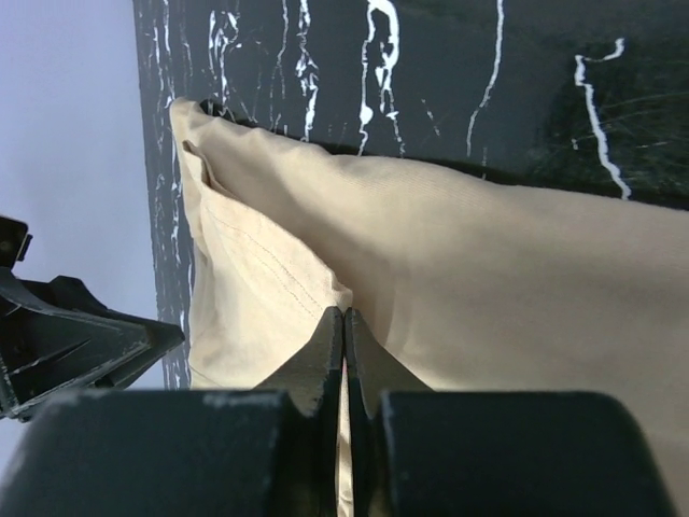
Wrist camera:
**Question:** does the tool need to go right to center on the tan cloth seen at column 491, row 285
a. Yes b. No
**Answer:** a. Yes

